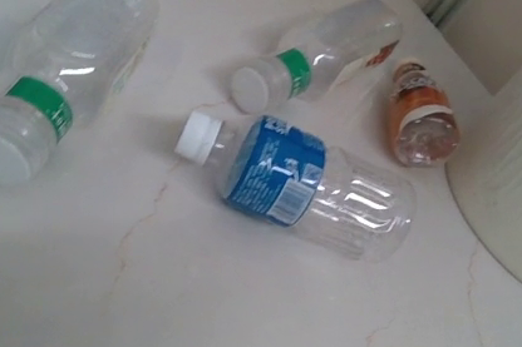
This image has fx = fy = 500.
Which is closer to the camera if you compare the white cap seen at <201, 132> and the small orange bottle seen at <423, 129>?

the white cap

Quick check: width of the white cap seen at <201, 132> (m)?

about 0.021 m

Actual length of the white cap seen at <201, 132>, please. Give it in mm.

about 29 mm

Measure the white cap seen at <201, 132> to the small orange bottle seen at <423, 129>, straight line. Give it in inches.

about 8.4 in

